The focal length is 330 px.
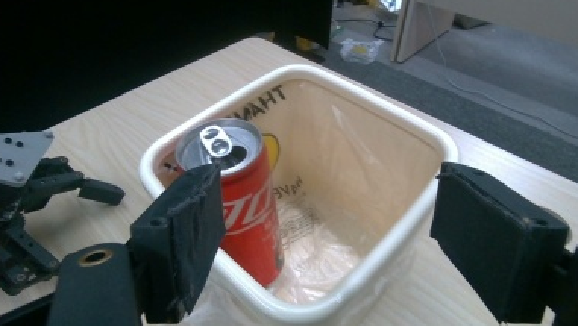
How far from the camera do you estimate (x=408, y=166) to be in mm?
245

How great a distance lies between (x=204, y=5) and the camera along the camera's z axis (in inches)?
40.74

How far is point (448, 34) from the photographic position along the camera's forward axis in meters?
1.919

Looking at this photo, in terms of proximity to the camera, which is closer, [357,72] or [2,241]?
[2,241]

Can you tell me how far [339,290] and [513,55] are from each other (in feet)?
6.890

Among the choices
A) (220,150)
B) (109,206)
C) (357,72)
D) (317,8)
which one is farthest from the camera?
(357,72)

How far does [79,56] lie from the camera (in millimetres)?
831

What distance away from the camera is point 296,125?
304 mm

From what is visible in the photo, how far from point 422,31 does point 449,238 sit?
6.241 feet

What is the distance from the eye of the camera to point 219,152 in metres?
0.205

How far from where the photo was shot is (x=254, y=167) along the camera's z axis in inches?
7.80

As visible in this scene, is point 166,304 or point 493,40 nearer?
point 166,304

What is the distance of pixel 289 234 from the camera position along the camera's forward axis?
325 mm

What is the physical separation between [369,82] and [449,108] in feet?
1.290

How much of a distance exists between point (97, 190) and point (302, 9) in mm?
1216

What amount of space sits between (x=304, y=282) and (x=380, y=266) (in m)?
0.154

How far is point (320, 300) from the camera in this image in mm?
145

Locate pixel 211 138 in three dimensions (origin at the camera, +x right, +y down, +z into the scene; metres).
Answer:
(-0.049, -0.015, 0.211)

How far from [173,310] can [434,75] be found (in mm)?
1812

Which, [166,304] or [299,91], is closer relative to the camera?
[166,304]

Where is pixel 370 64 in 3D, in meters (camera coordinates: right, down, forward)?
(0.435, -0.522, 1.727)

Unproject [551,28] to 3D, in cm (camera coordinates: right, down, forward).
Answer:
(100.4, -51.7, 121.8)

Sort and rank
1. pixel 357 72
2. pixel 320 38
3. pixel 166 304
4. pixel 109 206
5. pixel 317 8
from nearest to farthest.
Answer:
pixel 166 304 < pixel 109 206 < pixel 317 8 < pixel 320 38 < pixel 357 72
